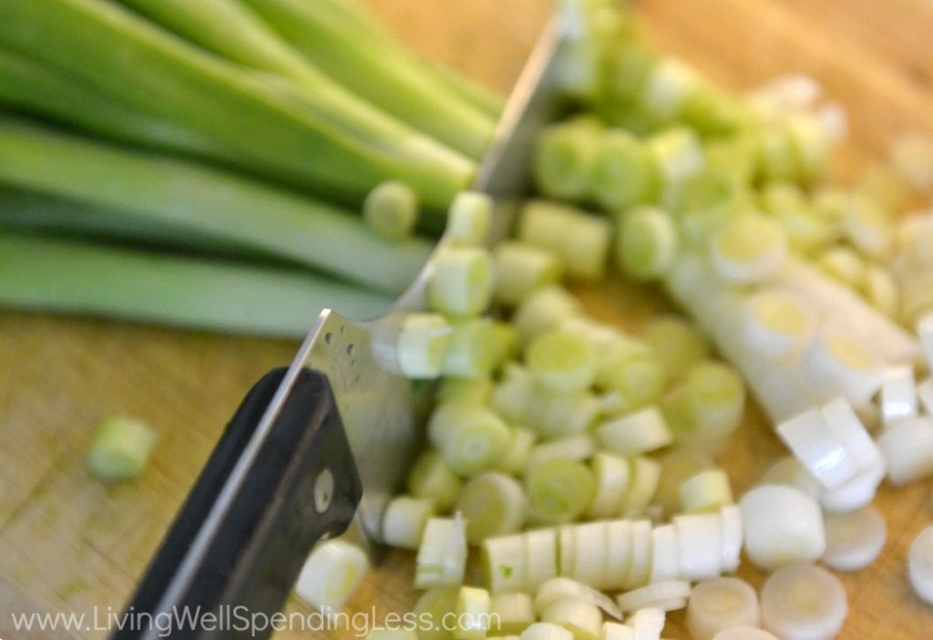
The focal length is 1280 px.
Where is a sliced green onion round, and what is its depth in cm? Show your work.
Pixel: (781, 526)
Edge pixels: (744, 494), (818, 558)
Size in pixels = sqrt((818 - 744)**2 + (558 - 494)**2) = 98 px
True size ~ 1.4 cm
Distance = focal length * true size / size in pixels = 1280 * 1.4 / 98 = 18.3 cm
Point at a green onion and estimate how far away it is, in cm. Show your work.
Pixel: (559, 490)
Edge pixels: (530, 506), (591, 474)
Size in pixels = sqrt((591 - 530)**2 + (506 - 474)**2) = 69 px
True size ~ 1.1 cm
Distance = focal length * true size / size in pixels = 1280 * 1.1 / 69 = 20.4 cm
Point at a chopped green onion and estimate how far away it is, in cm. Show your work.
Pixel: (569, 236)
Edge pixels: (521, 209), (608, 259)
Size in pixels = sqrt((608 - 521)**2 + (259 - 209)**2) = 100 px
True size ~ 1.8 cm
Distance = focal length * true size / size in pixels = 1280 * 1.8 / 100 = 23.0 cm
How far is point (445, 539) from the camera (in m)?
0.193
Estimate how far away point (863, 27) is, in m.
0.255
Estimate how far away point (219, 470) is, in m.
0.161
